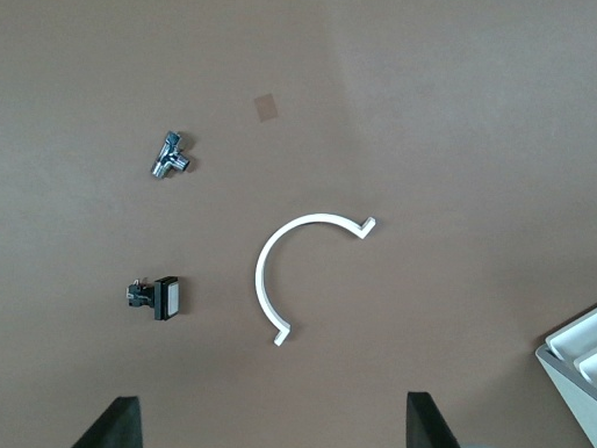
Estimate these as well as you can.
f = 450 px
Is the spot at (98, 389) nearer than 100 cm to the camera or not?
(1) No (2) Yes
2
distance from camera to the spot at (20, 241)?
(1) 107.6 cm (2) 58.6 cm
2
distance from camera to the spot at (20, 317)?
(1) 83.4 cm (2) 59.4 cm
2
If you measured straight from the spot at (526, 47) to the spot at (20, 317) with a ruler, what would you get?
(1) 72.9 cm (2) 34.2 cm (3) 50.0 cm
1
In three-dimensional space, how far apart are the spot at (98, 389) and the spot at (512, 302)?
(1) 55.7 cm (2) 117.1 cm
1
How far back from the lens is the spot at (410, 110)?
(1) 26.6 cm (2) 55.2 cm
2
